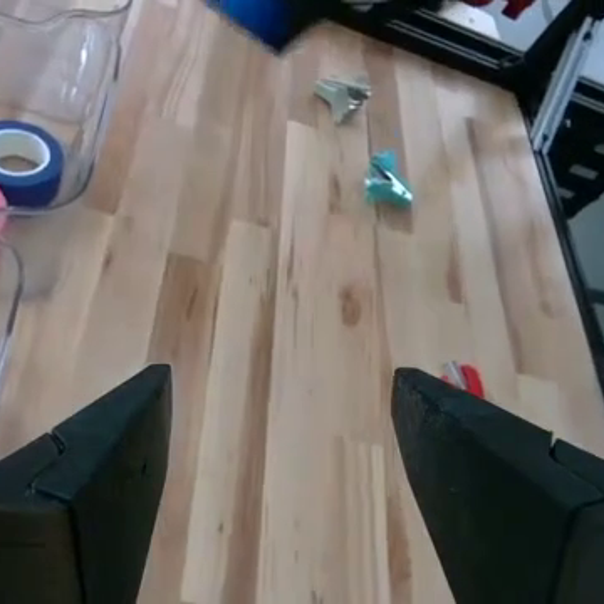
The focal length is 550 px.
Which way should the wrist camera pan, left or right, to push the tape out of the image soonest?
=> Right.
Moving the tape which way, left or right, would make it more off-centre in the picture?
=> Left.
